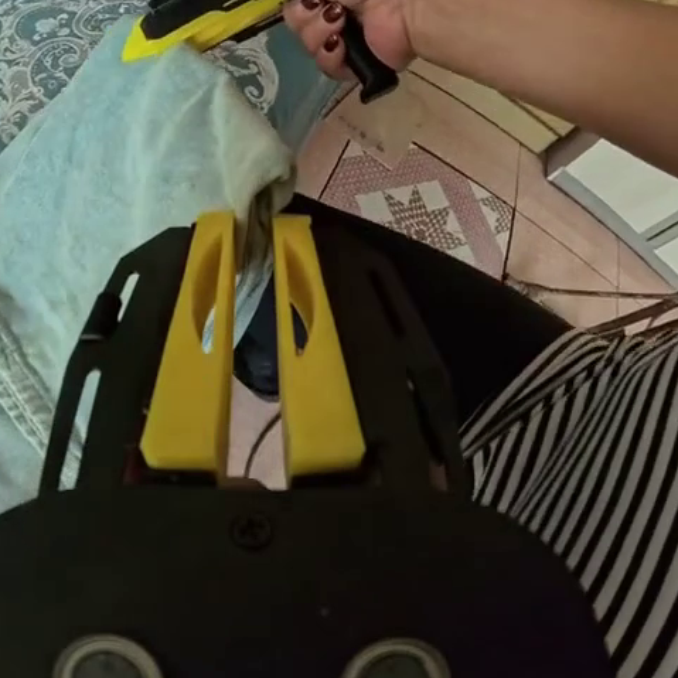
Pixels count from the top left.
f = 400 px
In camera coordinates, point 4,16 has a depth of 0.41m.
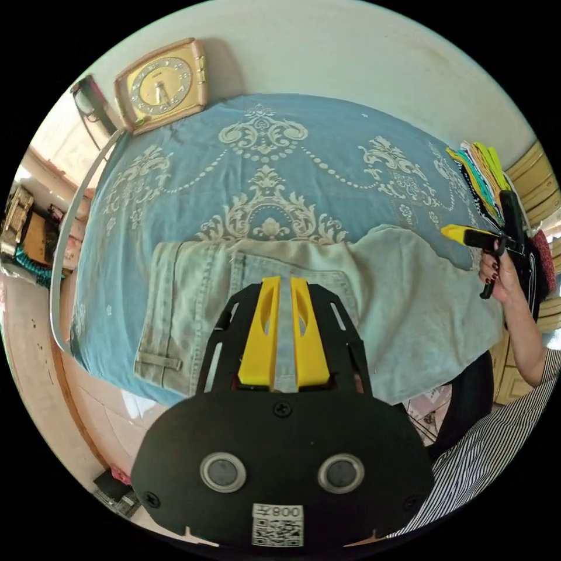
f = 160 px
In camera coordinates, point 398,347 has a depth of 0.34m.
